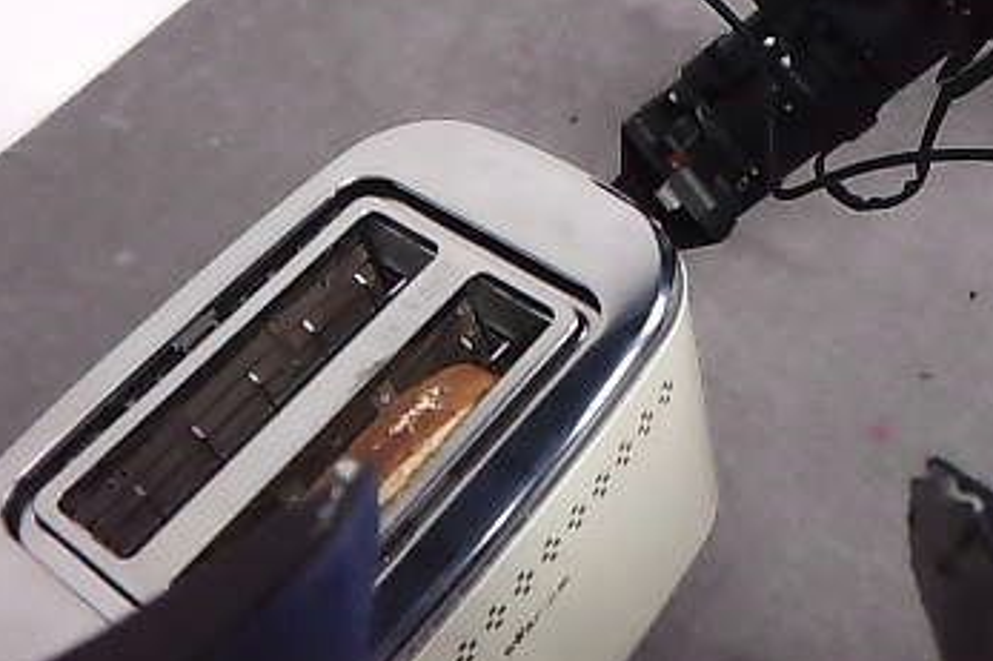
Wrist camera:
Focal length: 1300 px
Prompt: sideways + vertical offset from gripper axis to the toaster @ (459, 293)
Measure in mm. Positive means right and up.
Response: -64, -99

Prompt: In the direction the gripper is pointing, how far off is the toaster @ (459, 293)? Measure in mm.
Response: 294

